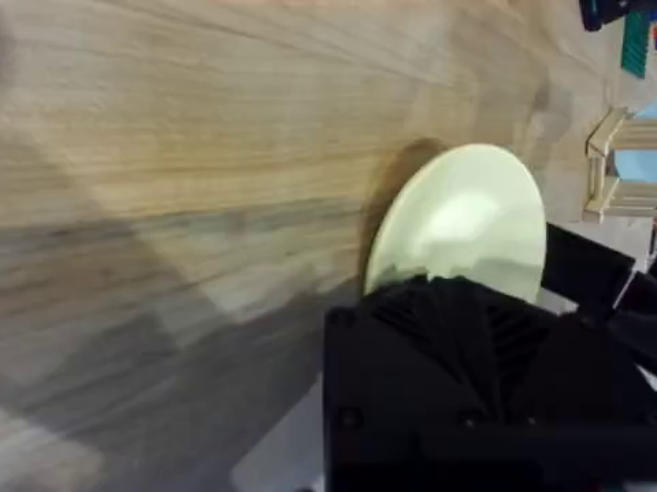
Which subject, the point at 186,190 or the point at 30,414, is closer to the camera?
the point at 30,414

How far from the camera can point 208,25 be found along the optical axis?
123mm

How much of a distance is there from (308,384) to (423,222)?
75mm

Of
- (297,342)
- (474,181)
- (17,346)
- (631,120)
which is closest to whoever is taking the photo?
(17,346)

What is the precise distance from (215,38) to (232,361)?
87 mm

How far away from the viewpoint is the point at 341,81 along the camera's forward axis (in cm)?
16.8

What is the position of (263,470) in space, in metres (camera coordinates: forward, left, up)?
(0.158, 0.021, -0.072)

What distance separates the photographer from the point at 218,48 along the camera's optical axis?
126 millimetres

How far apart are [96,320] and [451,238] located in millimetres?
139

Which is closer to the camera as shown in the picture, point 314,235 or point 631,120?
point 314,235

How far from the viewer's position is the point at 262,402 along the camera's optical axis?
15.4cm

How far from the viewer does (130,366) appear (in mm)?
115

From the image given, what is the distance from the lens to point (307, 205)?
161mm

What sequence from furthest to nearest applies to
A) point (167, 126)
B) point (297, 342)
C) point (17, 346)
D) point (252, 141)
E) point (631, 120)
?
1. point (631, 120)
2. point (297, 342)
3. point (252, 141)
4. point (167, 126)
5. point (17, 346)

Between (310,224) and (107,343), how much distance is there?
0.074 metres

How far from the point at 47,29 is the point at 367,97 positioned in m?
0.112

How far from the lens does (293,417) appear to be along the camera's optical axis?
0.548 ft

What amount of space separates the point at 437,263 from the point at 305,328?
0.065m

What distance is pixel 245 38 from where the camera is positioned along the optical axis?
5.22 inches

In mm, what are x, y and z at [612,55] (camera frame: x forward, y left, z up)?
(525, -292, 196)

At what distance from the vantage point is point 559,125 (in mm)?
393

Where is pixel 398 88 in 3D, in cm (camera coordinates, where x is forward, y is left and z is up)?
(19.8, -2.8, 6.2)

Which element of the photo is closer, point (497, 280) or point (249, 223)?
point (249, 223)
